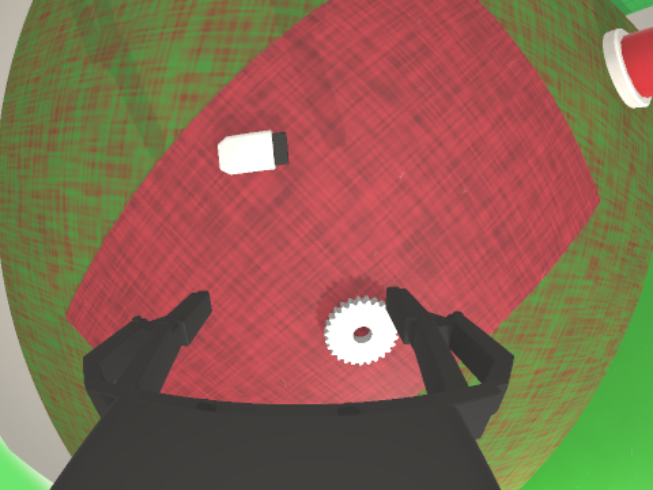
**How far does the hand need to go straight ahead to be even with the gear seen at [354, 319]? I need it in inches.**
approximately 1.3 in

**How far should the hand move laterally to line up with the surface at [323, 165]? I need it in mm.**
15 mm right

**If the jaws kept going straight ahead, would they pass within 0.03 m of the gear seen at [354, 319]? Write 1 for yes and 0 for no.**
0

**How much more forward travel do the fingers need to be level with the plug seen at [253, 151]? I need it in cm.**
approximately 3.6 cm

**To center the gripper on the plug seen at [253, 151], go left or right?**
left

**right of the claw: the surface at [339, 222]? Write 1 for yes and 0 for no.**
1

